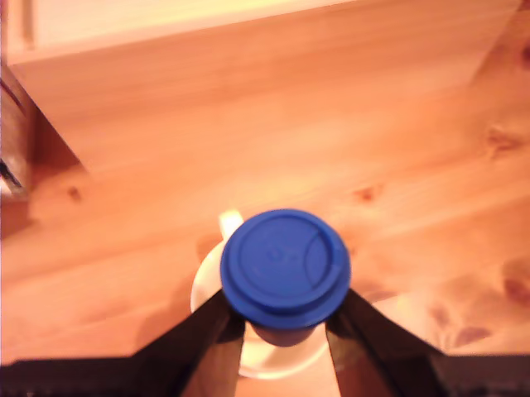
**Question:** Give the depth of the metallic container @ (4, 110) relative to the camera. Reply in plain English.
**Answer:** Somewhere near 29 centimetres.

